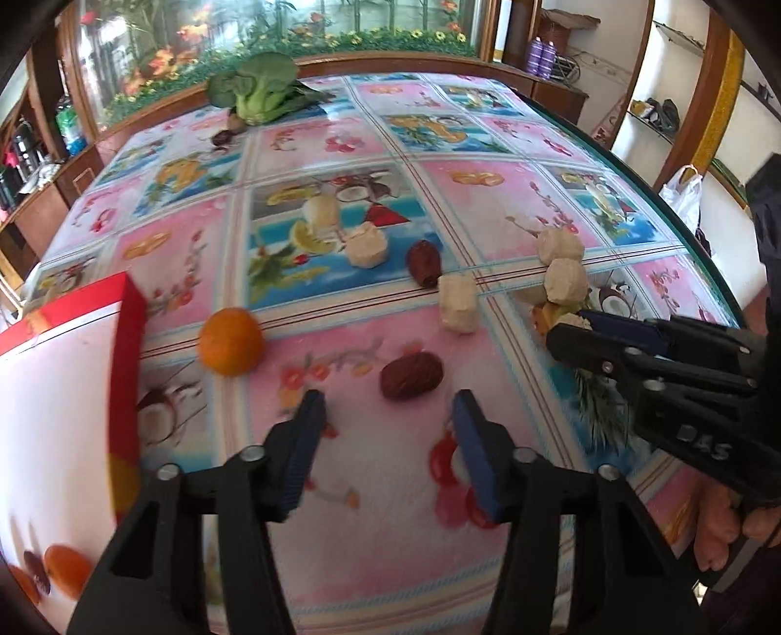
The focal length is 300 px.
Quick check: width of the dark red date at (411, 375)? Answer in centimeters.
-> 1.7 cm
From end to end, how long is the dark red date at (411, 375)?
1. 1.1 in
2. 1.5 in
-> 1.
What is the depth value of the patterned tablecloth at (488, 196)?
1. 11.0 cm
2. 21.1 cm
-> 2.
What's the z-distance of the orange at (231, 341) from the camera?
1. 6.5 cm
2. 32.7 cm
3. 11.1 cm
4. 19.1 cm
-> 3.
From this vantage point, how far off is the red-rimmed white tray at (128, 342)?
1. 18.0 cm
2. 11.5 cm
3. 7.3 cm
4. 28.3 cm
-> 2.
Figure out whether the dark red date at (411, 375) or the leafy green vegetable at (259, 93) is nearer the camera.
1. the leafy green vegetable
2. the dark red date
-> 2.
